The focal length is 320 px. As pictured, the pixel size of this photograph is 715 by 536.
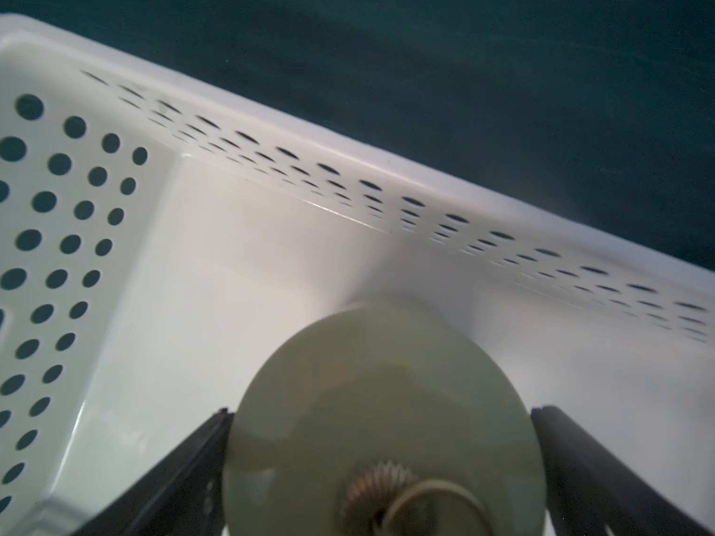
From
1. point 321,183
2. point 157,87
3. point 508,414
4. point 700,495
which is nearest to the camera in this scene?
point 508,414

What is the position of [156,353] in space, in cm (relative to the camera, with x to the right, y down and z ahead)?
(-10.5, 4.2, 17.7)

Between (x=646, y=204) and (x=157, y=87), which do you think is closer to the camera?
(x=157, y=87)

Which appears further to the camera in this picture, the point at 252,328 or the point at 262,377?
the point at 252,328

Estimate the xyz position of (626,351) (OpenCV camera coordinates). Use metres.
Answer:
(0.136, 0.039, 0.152)

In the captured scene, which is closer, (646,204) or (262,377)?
(262,377)

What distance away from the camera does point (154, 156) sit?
0.157m

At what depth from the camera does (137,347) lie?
0.178 meters

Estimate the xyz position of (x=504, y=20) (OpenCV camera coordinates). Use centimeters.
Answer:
(8.1, -12.7, 16.4)

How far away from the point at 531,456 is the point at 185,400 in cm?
16.7

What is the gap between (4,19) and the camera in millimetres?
98

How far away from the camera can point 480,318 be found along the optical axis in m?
0.159

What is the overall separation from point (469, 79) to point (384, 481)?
17.5 cm

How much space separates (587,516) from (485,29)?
19.9cm

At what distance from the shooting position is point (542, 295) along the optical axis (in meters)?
0.155

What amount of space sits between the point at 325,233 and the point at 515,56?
5.33 inches

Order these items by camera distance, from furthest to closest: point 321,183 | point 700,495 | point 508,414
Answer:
point 700,495, point 321,183, point 508,414

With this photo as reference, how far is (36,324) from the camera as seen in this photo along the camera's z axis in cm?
14.0

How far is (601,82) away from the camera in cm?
15.6

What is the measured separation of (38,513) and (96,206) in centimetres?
15.2

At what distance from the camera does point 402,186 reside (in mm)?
87

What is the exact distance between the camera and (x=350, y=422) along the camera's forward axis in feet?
0.230

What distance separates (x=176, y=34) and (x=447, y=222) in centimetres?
18.8
